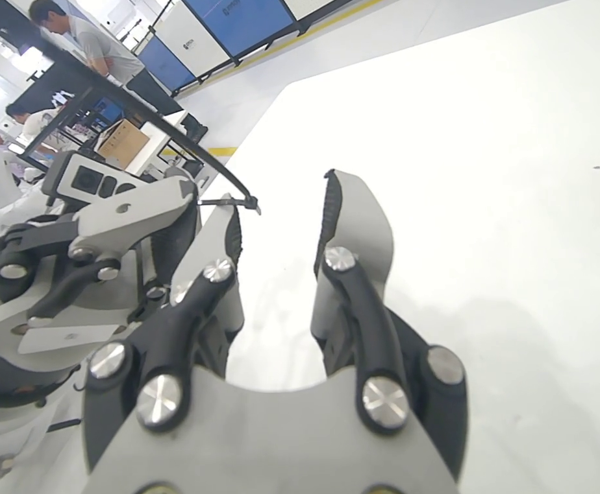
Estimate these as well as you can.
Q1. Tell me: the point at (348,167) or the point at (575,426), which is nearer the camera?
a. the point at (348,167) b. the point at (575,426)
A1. b. the point at (575,426)

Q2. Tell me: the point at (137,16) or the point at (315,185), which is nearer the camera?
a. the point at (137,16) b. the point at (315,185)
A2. b. the point at (315,185)

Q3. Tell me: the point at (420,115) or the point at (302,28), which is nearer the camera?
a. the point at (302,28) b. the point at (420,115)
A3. b. the point at (420,115)

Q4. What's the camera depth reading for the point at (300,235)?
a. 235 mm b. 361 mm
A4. b. 361 mm

